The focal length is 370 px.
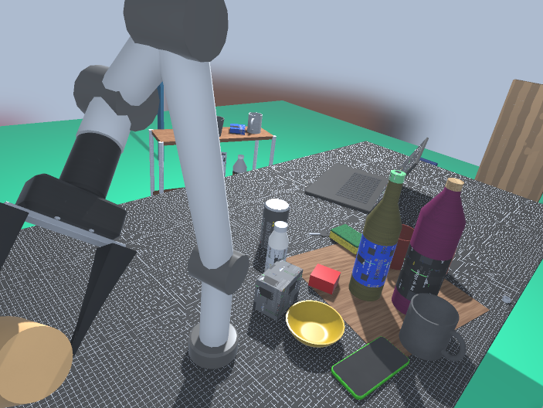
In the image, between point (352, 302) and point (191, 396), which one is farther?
point (352, 302)

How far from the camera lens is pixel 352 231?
3.485 ft

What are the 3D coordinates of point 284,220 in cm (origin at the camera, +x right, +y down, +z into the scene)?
(3.4, 4.2, 94.9)

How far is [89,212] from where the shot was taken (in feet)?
1.258

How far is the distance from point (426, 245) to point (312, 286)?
0.272 meters

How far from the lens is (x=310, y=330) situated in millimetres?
747

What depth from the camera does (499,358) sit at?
1.957m

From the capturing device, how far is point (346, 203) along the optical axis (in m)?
1.257

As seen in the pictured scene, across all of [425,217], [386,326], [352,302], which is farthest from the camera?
[352,302]

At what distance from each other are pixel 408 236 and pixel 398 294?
227mm

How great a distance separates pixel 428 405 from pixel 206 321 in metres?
0.399

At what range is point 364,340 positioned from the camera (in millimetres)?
744

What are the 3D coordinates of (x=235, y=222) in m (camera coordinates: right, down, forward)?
(-0.104, 0.055, 1.085)

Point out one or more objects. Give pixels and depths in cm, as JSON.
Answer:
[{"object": "block", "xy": [324, 278], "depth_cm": 85.4}, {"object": "bottle", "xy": [431, 246], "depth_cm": 73.7}, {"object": "can", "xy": [272, 215], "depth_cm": 93.4}]

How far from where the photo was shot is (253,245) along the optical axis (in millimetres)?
995

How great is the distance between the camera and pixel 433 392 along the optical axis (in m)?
0.656

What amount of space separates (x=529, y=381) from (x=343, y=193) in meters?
1.473

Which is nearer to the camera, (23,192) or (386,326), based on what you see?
(23,192)
